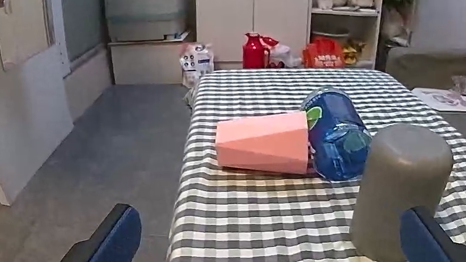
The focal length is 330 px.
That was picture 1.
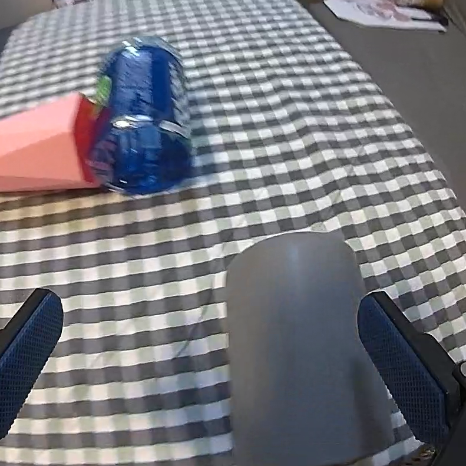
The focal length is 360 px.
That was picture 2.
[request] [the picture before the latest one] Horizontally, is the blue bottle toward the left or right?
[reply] Right
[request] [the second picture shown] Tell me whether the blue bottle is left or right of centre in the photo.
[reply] Left
